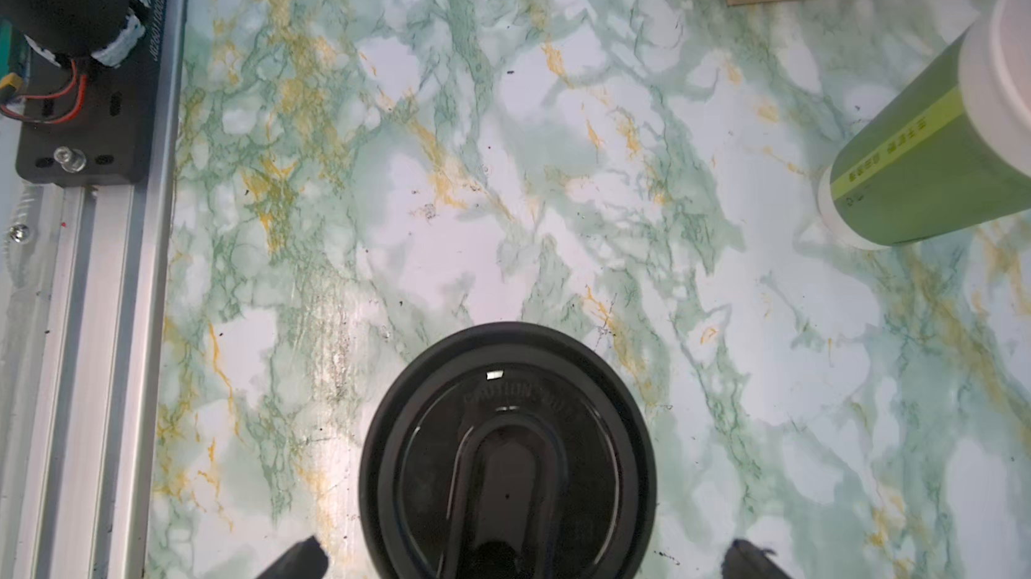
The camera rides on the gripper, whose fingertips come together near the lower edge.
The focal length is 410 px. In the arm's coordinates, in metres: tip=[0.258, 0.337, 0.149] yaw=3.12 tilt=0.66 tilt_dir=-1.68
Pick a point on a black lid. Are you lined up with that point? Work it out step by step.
Black lid: pixel (508, 462)
Where the gripper would land, going straight down: (507, 547)
Gap right in the image ≈ 0.001 m
Gap up in the image ≈ 0.020 m
Image right, in the arm's axes = (cos(yaw), sin(yaw)) = (cos(3.12), sin(3.12)) = (-1.000, 0.022)
Image up, in the arm's axes = (-sin(yaw), cos(yaw)) = (-0.022, -1.000)
Move = gap right × image right + gap up × image up = 0.001 × (-1.000, 0.022) + 0.020 × (-0.022, -1.000) = (-0.001, -0.020) m
Goal = tip + move = (0.258, 0.337) + (-0.001, -0.020) = (0.257, 0.317) m
Distance to move = √((-0.001)² + (-0.020)²) = 0.02002 m
Lined up (within 0.02 m)? 0.02002 ≥ 0.02, so no
